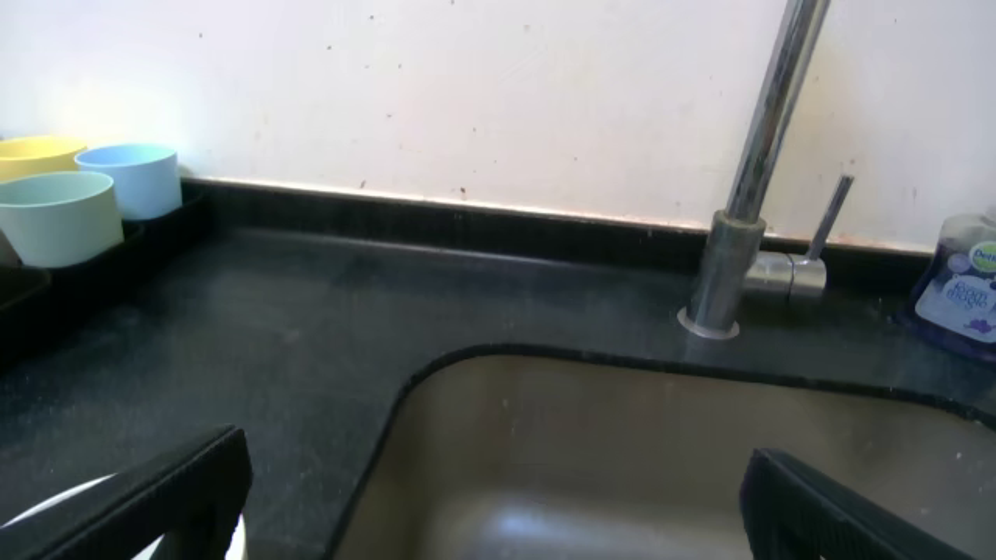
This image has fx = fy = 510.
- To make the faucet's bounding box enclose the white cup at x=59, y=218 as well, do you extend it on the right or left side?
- left
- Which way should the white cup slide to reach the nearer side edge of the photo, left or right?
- left
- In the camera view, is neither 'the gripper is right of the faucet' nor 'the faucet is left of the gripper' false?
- no
